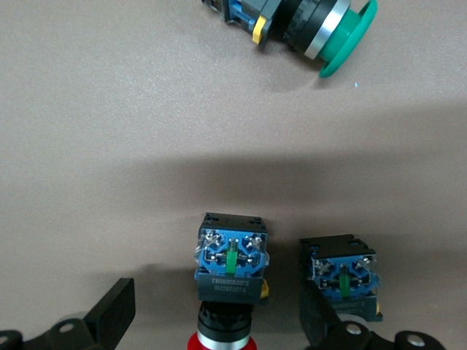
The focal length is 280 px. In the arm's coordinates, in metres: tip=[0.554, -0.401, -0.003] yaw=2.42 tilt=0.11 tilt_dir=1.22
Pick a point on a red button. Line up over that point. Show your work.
Red button: at (229, 281)
Where the gripper would land: (218, 285)
Gap right in the picture ≈ 0.007 m
Gap up in the picture ≈ 0.014 m
Picture right, in the arm's axes = (cos(yaw), sin(yaw)) = (cos(2.42), sin(2.42)) = (-0.751, 0.661)
Picture up, in the arm's axes = (-sin(yaw), cos(yaw)) = (-0.661, -0.751)
Move = gap right × picture right + gap up × picture up = 0.007 × (-0.751, 0.661) + 0.014 × (-0.661, -0.751) = (-0.015, -0.006) m
Goal = tip + move = (0.554, -0.401) + (-0.015, -0.006) = (0.539, -0.407) m
Distance to move = √((-0.015)² + (-0.006)²) = 0.016 m
Lined up before the move (within 0.02 m)? 0.016 < 0.02, so yes
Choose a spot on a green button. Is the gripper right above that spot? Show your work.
Green button: at (306, 25)
Where the gripper would land: (218, 285)
Gap right in the picture ≈ 0.044 m
Gap up in the picture ≈ 0.133 m
Picture right, in the arm's axes = (cos(yaw), sin(yaw)) = (cos(2.42), sin(2.42)) = (-0.751, 0.661)
Picture up, in the arm's axes = (-sin(yaw), cos(yaw)) = (-0.661, -0.751)
Move = gap right × picture right + gap up × picture up = 0.044 × (-0.751, 0.661) + 0.133 × (-0.661, -0.751) = (-0.121, -0.071) m
Goal = tip + move = (0.554, -0.401) + (-0.121, -0.071) = (0.433, -0.472) m
Distance to move = √((-0.121)² + (-0.071)²) = 0.140 m
Lined up (within 0.02 m)? 0.140 ≥ 0.02, so no
